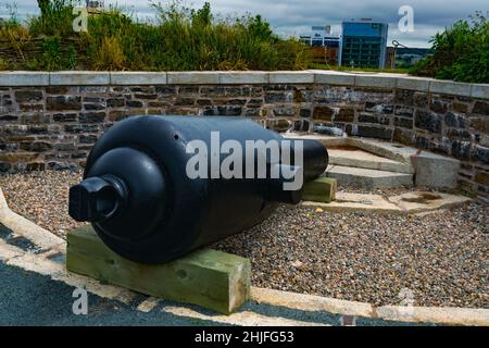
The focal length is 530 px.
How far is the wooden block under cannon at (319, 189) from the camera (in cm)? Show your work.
Endpoints: (303, 190), (336, 189)
Real span: about 34.3 cm
Span in the image = sqrt((336 - 303)^2 + (190 - 189)^2) = 33 px
Depth = focal length * real span / span in the image = 530 * 34.3 / 33 = 550.9 cm
